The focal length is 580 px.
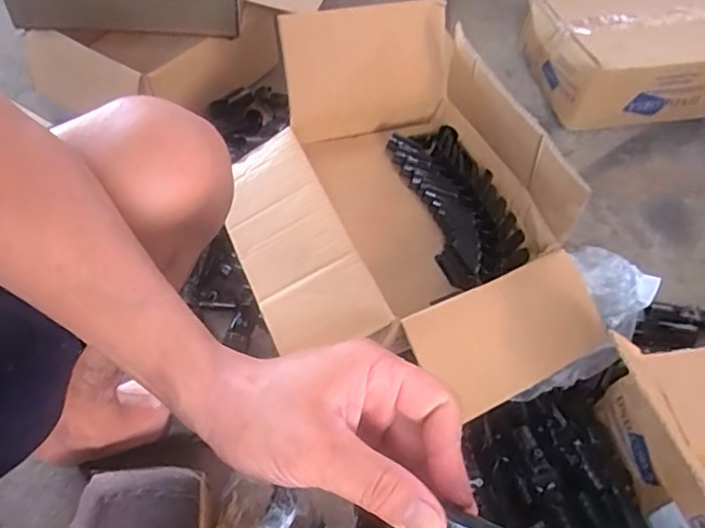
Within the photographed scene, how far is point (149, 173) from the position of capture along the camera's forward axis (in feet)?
1.273

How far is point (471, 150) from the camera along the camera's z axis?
0.890 metres

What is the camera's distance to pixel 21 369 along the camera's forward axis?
1.416 feet

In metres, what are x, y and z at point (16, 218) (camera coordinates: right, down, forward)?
(-0.188, -0.026, 0.310)

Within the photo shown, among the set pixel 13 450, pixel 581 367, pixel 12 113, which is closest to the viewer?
pixel 12 113

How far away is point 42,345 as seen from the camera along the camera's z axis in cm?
42.5

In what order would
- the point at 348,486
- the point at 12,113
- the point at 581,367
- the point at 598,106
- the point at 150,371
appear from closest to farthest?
1. the point at 348,486
2. the point at 150,371
3. the point at 12,113
4. the point at 581,367
5. the point at 598,106

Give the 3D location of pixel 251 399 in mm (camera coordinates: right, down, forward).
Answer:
(-49, 66, 278)

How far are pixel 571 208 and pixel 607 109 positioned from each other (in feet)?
1.592

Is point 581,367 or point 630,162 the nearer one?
point 581,367

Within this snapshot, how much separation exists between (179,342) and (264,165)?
494mm

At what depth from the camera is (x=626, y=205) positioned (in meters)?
1.055

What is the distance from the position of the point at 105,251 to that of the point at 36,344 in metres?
0.159

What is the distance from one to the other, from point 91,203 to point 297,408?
6.86 inches

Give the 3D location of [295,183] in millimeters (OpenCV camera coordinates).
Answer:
(-75, -103, 743)

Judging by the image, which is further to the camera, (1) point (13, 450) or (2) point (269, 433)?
(1) point (13, 450)

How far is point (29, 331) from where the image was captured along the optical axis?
0.410 meters

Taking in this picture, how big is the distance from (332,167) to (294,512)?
17.93 inches

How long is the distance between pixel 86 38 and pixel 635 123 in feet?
3.296

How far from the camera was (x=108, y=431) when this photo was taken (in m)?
0.628

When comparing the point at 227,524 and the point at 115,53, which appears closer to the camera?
the point at 227,524

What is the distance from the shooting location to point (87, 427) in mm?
610

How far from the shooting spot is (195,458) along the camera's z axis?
2.295 feet
